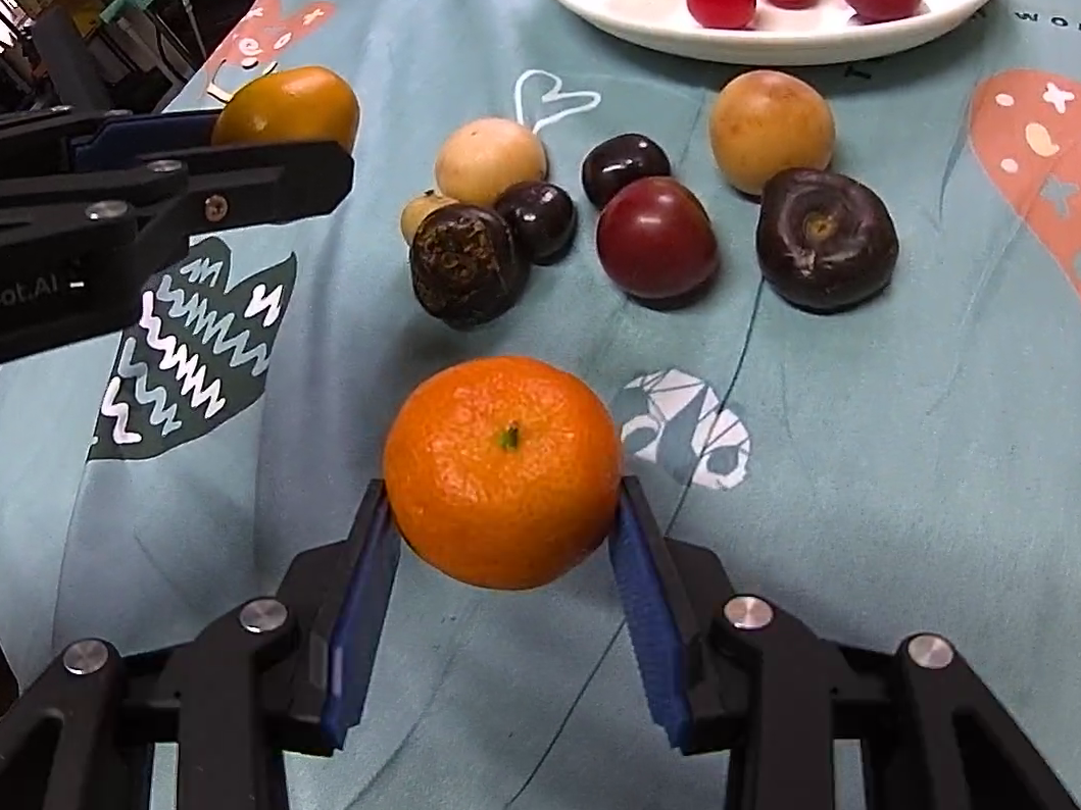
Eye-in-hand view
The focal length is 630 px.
If a divider were set up midway between the dark round fruit seen at (825, 239) and the speckled dark fruit seen at (468, 266), which compartment would the speckled dark fruit seen at (468, 266) end up in, from the camera's view: right or left? Return JSON.
=> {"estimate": "left"}
Imagine arms parked at each side of the frame. Which arm, right or left, would need to stretch less to reach the dark round fruit seen at (825, 239)? Return JSON.
=> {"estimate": "right"}
